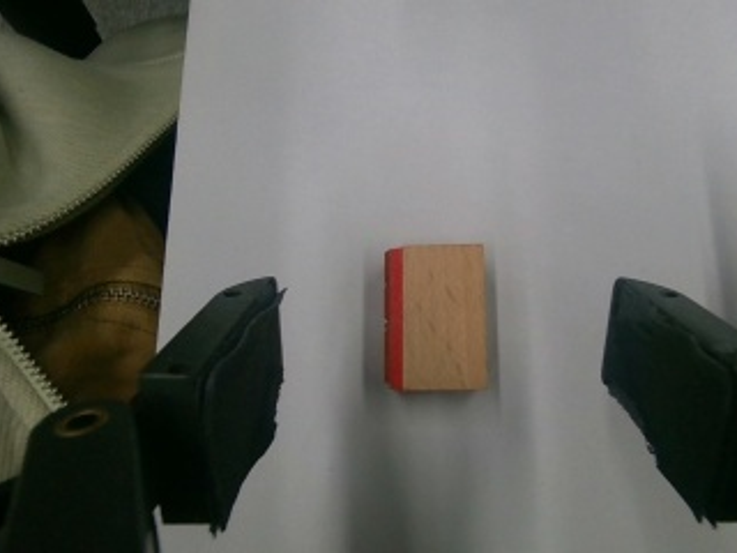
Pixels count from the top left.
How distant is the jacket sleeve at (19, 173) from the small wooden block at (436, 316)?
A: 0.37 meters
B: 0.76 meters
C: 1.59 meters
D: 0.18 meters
D
